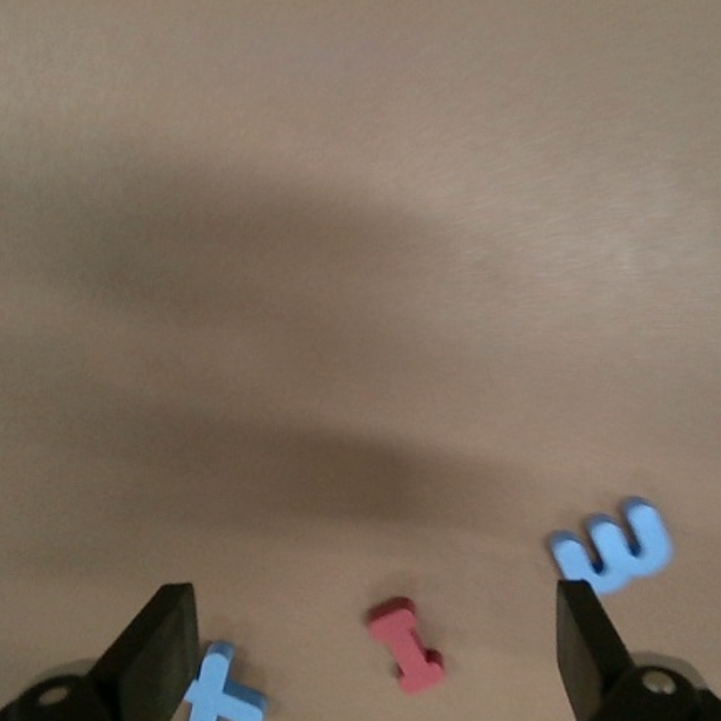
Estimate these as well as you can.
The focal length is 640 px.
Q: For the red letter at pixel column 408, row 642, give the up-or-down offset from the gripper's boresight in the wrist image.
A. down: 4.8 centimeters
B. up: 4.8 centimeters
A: A
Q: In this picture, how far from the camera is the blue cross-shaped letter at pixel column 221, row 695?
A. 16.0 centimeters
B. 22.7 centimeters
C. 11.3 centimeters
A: B
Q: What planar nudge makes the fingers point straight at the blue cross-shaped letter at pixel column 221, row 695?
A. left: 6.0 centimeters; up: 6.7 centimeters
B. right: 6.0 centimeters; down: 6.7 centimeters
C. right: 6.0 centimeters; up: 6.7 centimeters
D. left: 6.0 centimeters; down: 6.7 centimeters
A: D
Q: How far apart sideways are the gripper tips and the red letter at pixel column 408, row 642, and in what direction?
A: right: 0.7 centimeters
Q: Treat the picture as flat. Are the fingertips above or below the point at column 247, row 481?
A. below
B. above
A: A
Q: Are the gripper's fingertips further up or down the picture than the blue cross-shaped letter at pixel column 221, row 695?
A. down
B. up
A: B
